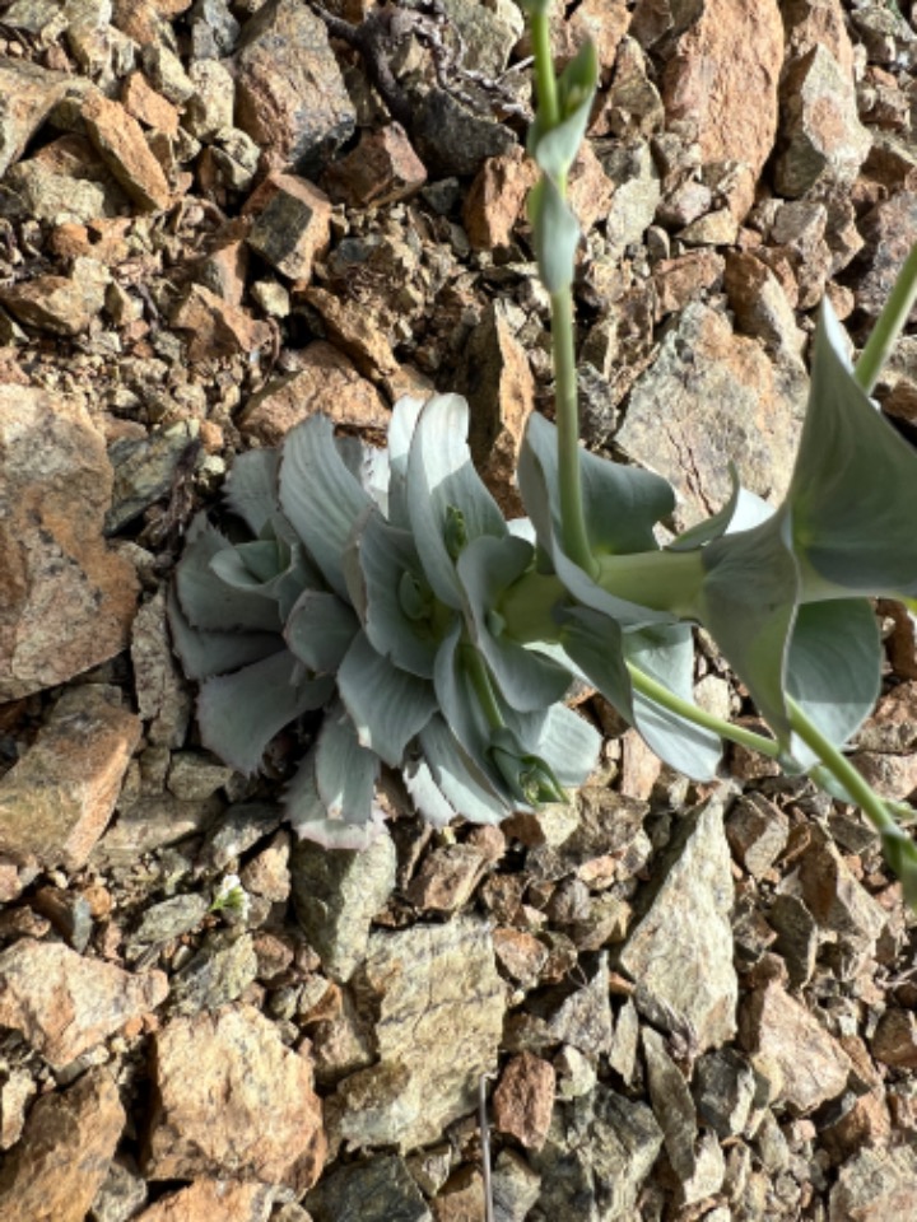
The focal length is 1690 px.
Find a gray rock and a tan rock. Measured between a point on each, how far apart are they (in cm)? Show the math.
Gray rock: at (689, 936), depth ≈ 64.8 cm
Tan rock: at (497, 404), depth ≈ 61.3 cm
Offset across the image ≈ 21.4 cm
Depth offset = 64.8 - 61.3 = 3.5 cm
Straight-line distance = √(offset across the image² + depth offset²) = √(21.4² + 3.5²) = 21.7 cm
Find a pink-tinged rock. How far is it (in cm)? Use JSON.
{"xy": [233, 1102], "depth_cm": 53.0}
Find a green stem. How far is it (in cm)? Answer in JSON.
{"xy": [568, 434], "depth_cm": 42.3}
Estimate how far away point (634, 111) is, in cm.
71.2
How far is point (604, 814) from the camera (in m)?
0.629
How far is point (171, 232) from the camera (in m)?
0.599
